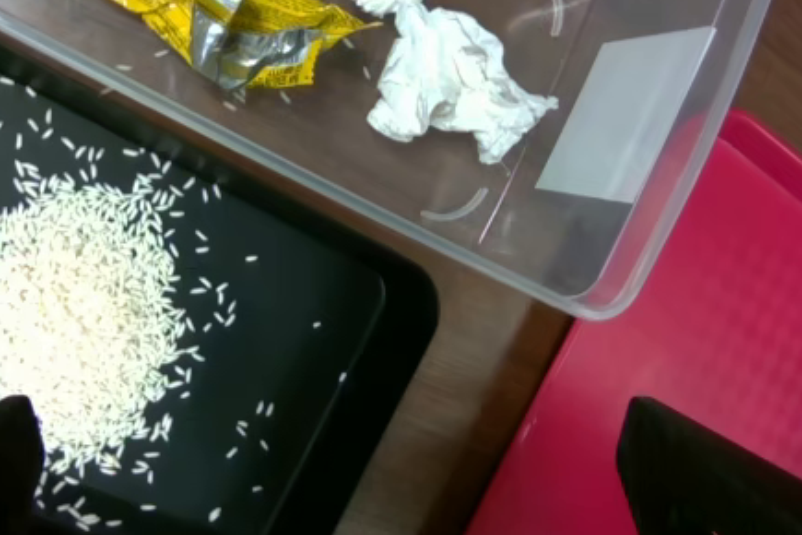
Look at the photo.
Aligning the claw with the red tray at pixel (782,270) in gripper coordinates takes 28 centimetres to the right and 12 centimetres down.
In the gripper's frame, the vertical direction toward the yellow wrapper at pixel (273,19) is up.
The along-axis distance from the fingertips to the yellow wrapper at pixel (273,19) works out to 18 centimetres.
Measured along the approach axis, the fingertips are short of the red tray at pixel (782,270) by 25 centimetres.
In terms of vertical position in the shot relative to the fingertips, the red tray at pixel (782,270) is further up.
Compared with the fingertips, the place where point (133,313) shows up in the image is higher.
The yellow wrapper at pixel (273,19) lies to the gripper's left.
